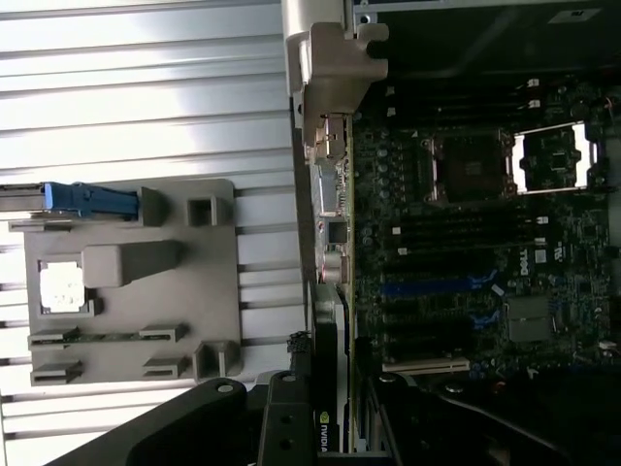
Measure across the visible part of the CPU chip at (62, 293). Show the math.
Physical span ≈ 5.0 cm
Edge pixels: (61, 262), (63, 312)
Apparent span = √((63 − 61)² + (312 − 262)²) = 50 px
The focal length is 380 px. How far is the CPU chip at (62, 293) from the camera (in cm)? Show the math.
Depth = focal length × physical span ÷ apparent span = 380 × 5.0 ÷ 50 = 38.0 cm
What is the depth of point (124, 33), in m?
0.393
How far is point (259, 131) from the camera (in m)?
0.399
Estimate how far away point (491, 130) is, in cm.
38.5
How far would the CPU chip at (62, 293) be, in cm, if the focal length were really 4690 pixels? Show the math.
Depth = focal length × physical span ÷ apparent span = 4690 × 5.0 ÷ 50 = 469.0 cm
